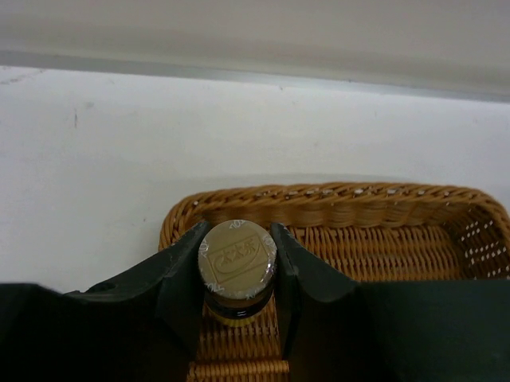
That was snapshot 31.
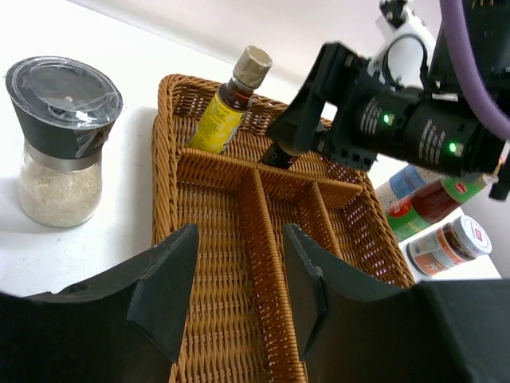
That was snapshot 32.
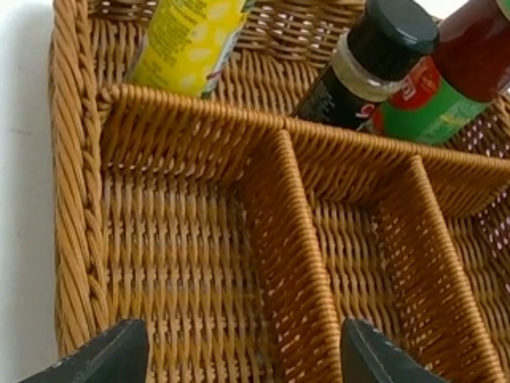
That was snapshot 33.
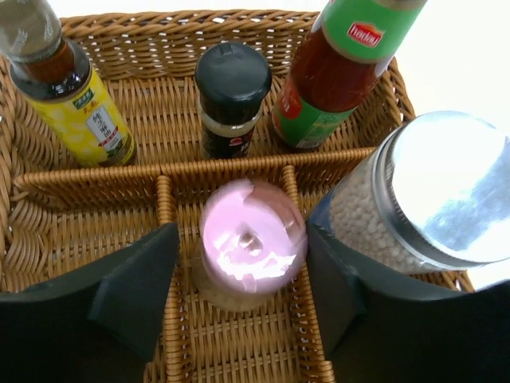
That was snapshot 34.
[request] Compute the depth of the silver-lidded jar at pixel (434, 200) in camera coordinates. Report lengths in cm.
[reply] Approximately 10.5 cm.
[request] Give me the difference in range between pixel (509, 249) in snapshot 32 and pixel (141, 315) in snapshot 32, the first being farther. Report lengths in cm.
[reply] Approximately 57.7 cm.
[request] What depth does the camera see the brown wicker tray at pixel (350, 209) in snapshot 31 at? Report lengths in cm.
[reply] Approximately 26.8 cm.
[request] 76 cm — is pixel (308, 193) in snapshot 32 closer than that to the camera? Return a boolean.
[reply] True
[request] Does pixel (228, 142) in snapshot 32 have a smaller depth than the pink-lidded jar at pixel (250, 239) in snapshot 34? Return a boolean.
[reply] False
